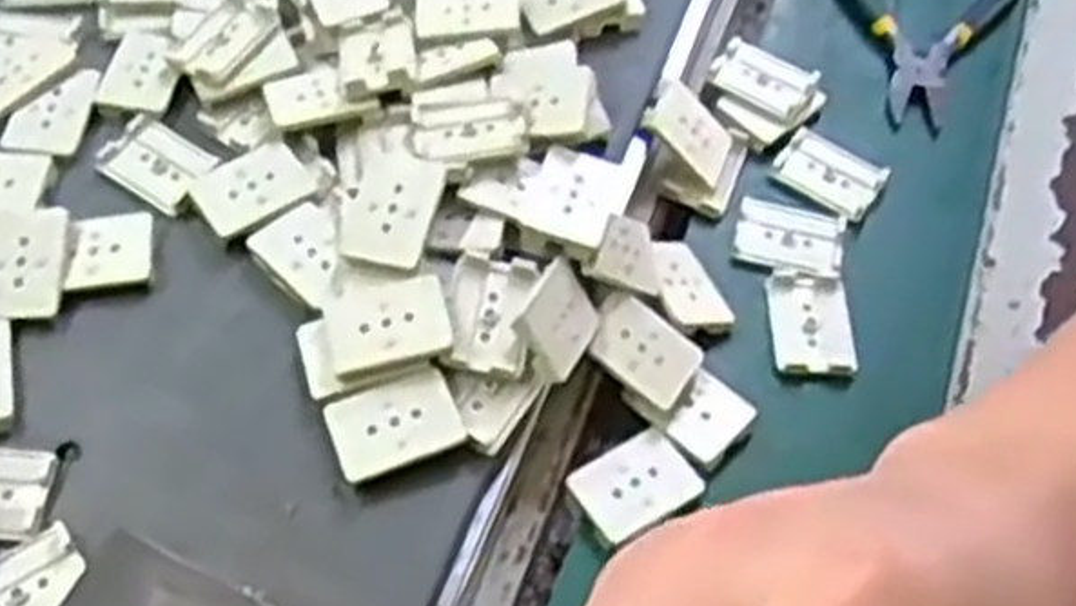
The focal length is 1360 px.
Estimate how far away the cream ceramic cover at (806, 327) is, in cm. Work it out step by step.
Edges: (809, 275), (809, 379)
Real span ~ 3.6 cm
Apparent span = 379 - 275 = 104 px
Distance = focal length * real span / apparent span = 1360 * 3.6 / 104 = 47.1 cm
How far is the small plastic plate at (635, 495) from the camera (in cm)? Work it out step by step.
Edges: (583, 517), (685, 457)
Real span ~ 3.8 cm
Apparent span = sqrt((685 - 583)**2 + (517 - 457)**2) = 118 px
Distance = focal length * real span / apparent span = 1360 * 3.8 / 118 = 43.8 cm
